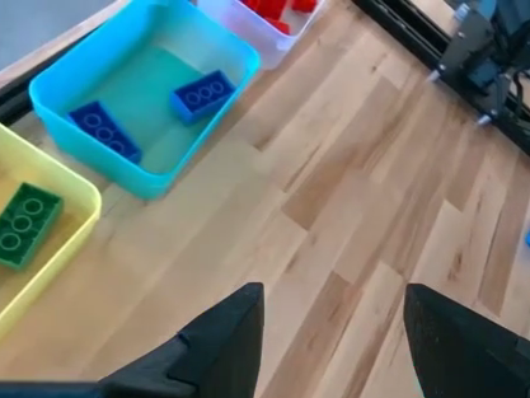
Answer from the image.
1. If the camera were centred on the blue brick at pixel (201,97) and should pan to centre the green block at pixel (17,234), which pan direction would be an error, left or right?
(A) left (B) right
(B) right
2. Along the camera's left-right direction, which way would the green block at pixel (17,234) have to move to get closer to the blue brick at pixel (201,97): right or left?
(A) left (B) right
(B) right
